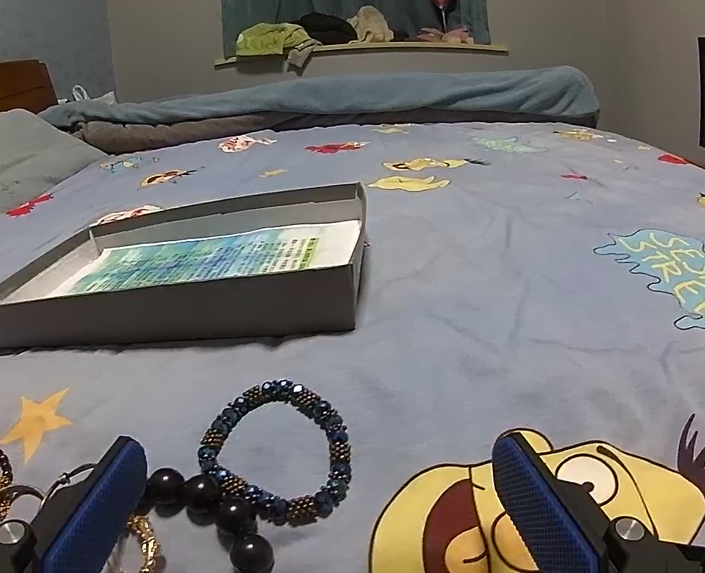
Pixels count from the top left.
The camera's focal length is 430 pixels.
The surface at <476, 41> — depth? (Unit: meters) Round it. Its depth is about 2.08 meters.
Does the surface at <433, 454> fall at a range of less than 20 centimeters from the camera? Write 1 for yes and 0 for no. 1
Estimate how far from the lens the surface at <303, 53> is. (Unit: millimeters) 2072 millimeters from the camera.
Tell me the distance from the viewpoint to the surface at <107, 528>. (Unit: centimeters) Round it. I'd estimate 7 centimeters.
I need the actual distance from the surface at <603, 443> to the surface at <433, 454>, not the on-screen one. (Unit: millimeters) 68 millimeters
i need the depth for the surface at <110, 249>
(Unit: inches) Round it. I'd estimate 16 inches.
